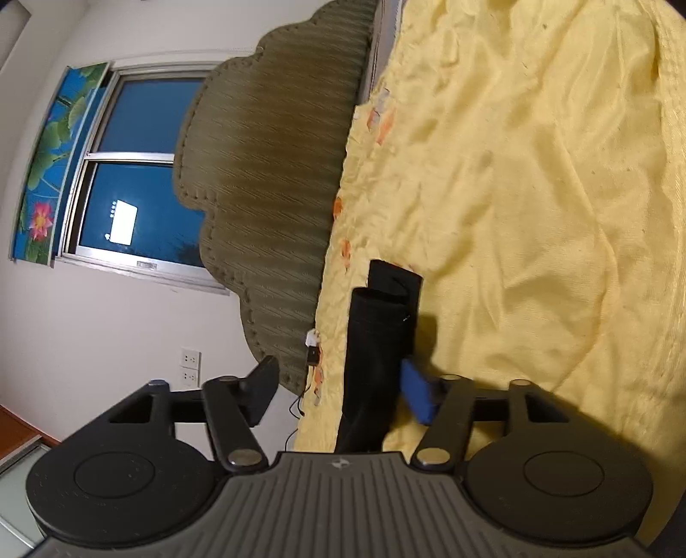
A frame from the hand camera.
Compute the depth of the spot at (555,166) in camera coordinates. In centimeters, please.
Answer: Around 8.8cm
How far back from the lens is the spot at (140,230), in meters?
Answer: Around 1.369m
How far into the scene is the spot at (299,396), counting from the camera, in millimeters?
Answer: Around 1388mm
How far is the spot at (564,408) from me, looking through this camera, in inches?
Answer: Around 2.7in
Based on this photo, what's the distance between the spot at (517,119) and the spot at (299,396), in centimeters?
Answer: Around 142.0cm
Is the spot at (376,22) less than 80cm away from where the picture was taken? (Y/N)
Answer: N
